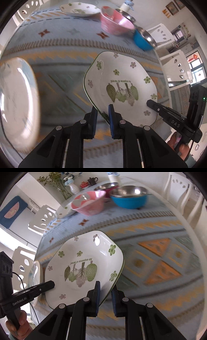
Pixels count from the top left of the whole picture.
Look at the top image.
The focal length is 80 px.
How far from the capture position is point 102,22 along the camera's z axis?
0.688 ft

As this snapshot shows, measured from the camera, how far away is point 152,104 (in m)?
0.167

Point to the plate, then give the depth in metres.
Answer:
[121, 82], 0.181 metres

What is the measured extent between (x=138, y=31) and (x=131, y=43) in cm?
6.5

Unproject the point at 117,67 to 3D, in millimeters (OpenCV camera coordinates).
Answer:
(36, -47, 189)

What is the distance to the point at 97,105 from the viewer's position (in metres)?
0.109

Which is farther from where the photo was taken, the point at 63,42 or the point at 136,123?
the point at 63,42

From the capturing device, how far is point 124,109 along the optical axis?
0.514ft

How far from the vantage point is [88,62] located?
183 millimetres

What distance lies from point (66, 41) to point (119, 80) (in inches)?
6.92

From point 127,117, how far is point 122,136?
0.096 meters

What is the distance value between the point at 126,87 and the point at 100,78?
0.070 m

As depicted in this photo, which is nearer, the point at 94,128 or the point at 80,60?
the point at 94,128

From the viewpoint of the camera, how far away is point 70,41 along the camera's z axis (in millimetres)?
182

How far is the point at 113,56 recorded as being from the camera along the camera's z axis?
180mm

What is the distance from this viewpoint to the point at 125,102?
6.49 inches

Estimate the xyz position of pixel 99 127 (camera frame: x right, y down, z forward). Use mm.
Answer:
(-7, 88, 151)
